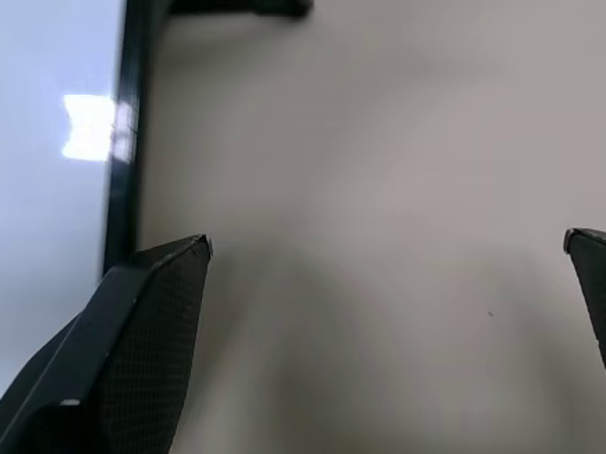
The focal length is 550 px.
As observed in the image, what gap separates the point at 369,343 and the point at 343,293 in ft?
0.04

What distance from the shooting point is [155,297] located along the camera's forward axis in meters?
0.08

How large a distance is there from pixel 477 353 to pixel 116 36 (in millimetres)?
96

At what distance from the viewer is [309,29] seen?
0.15 metres

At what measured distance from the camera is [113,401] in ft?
0.21

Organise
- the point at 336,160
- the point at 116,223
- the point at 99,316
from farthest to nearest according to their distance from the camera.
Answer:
the point at 336,160
the point at 116,223
the point at 99,316

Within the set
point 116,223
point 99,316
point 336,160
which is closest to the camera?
point 99,316

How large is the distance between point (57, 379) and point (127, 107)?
1.95 inches

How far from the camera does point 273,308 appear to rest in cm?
12.5

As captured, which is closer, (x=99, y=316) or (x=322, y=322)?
(x=99, y=316)

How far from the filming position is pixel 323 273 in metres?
0.13

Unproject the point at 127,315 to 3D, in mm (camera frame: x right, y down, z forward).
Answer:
(-21, 11, 69)

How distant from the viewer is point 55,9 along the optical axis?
103 mm

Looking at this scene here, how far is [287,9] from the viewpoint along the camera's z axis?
0.15m

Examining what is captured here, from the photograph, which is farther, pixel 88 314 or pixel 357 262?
pixel 357 262

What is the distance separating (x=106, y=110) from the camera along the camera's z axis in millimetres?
100

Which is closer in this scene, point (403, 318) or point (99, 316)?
point (99, 316)

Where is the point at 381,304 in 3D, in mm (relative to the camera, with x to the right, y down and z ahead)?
(18, 17, 124)

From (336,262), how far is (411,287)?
0.02 m

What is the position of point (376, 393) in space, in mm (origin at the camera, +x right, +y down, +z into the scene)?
(16, 36, 118)

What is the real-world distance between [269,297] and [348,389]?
26 millimetres

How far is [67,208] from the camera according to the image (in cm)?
10.0

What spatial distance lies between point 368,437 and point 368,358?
16mm
